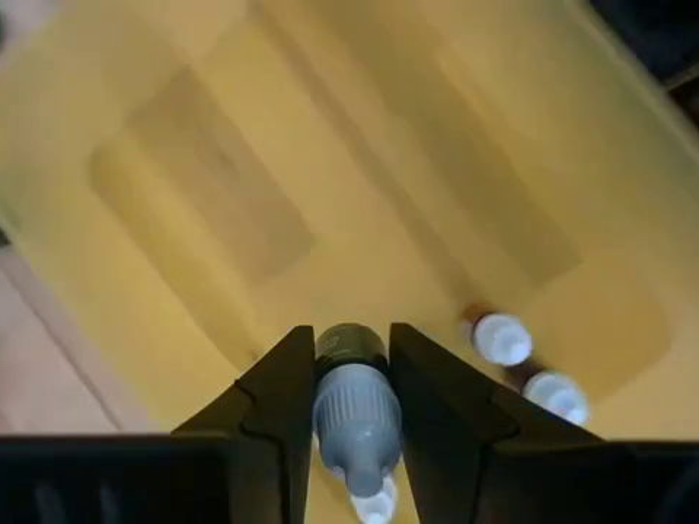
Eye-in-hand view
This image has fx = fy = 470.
Prompt: what depth is the small food coloring bottle at column 353, row 405 at
Response: About 3.4 inches.

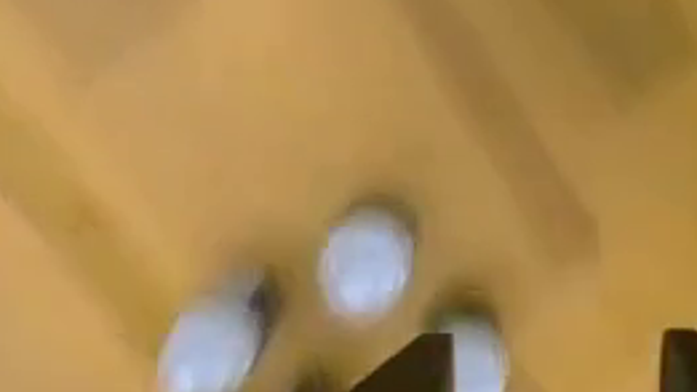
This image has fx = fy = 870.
Prompt: what depth is the small white-capped food coloring bottles at column 367, row 265 at
Response: About 6.5 inches.

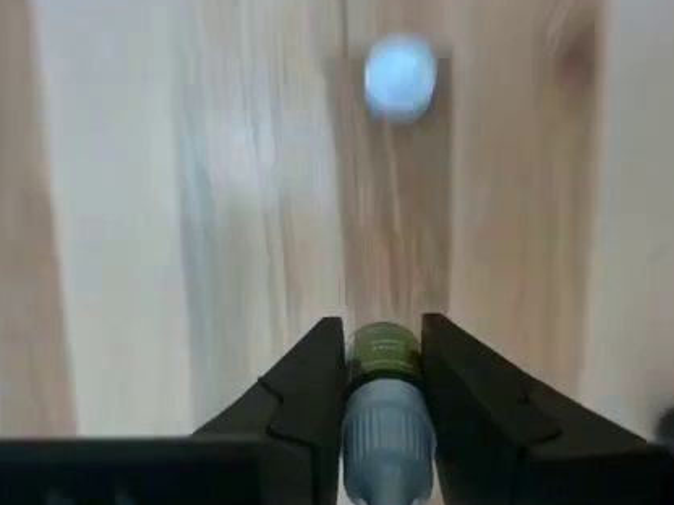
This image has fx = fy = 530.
Prompt: what depth is the point at column 336, row 243 at
Response: About 6.6 inches.

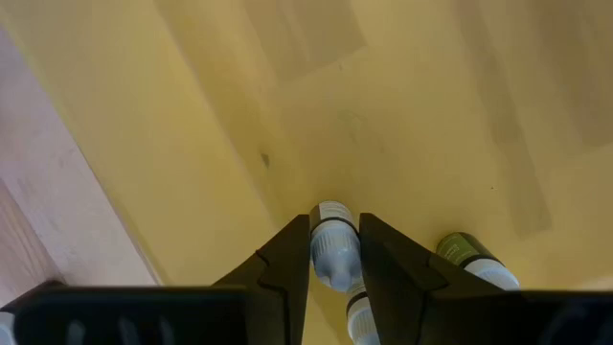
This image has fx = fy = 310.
Prompt: what depth is the yellow tray at column 220, row 105 at
Response: About 5.1 inches.

